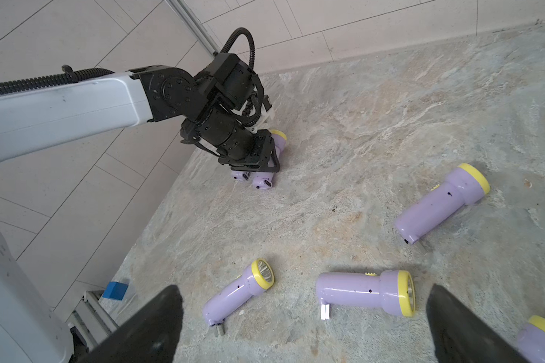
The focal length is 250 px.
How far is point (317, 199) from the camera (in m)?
0.464
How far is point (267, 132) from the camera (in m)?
0.475
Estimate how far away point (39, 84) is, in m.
0.264
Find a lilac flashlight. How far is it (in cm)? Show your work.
Pixel: (464, 189)
Endpoints: (401, 236), (480, 173)
Size in the image = sqrt((480 - 401)^2 + (236 - 173)^2) = 101 px
True size ≈ 12.3 cm
Depth = focal length * true size / size in the image = 250 * 12.3 / 101 = 30.4 cm
